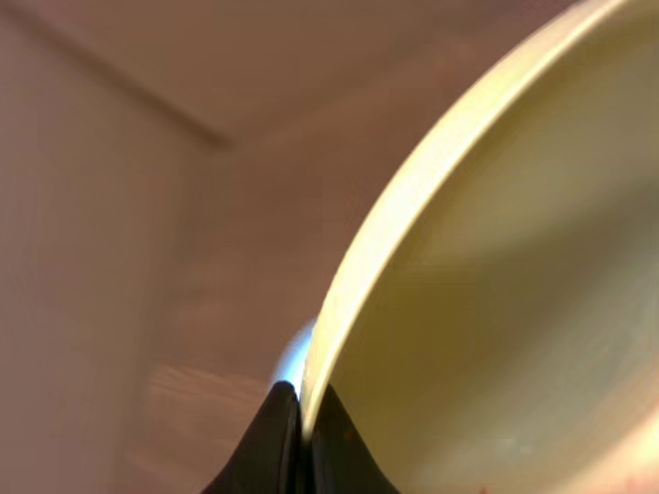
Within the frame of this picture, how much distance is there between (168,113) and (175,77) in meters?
0.098

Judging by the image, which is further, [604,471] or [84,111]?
[84,111]

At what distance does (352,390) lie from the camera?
0.098 metres

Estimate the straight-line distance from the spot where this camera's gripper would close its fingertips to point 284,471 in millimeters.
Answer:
34

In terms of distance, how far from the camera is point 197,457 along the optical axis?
521mm

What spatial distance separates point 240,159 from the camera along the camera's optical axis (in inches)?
28.94

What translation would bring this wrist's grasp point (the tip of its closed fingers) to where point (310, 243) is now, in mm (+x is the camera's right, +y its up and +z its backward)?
(-16, 38, -427)

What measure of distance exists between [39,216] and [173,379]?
0.289 metres

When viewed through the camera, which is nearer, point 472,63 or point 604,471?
point 604,471

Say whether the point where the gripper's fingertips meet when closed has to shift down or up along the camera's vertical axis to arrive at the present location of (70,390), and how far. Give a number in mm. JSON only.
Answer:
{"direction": "down", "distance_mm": 159}

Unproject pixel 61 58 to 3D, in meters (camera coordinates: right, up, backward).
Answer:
(-0.386, 0.272, -0.614)

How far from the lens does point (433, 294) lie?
3.83 inches

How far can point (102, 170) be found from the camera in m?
0.641

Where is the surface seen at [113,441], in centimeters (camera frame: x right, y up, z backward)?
(-30.6, -27.5, -60.7)

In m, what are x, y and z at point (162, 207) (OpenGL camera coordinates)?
(-0.271, 0.063, -0.707)

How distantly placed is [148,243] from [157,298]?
0.087 meters

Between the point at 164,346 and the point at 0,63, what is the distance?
0.452 metres

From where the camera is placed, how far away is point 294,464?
69 millimetres

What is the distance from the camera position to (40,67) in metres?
0.592

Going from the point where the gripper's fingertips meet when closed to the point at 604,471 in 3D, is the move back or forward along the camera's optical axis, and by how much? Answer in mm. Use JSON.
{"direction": "forward", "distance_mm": 64}

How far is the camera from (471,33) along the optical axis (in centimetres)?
46.3

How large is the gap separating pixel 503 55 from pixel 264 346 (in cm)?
38.7

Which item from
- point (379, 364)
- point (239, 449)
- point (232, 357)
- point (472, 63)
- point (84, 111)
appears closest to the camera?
point (239, 449)

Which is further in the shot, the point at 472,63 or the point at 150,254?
the point at 150,254

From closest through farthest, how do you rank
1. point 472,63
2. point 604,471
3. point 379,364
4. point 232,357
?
point 379,364 < point 604,471 < point 472,63 < point 232,357

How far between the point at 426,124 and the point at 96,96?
1.631ft

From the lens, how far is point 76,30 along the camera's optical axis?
571 mm
